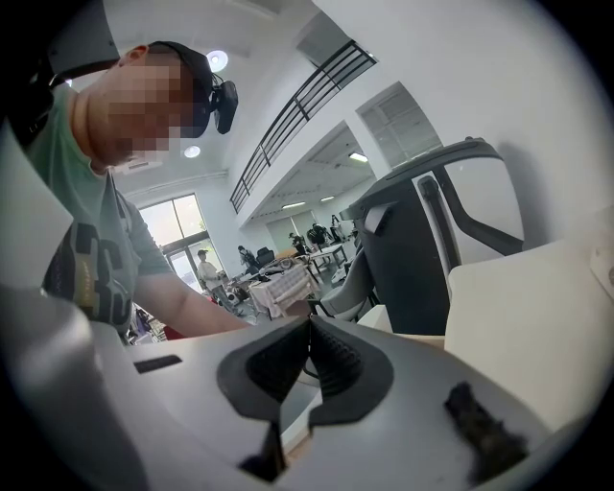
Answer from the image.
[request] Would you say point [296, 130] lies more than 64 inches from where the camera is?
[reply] yep
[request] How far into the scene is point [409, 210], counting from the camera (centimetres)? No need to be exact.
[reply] 42 centimetres
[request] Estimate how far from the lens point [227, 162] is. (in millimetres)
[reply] 4418 millimetres
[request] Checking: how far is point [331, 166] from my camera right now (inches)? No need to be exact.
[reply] 147 inches
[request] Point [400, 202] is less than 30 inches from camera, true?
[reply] yep
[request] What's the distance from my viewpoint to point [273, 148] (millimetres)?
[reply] 3077 millimetres
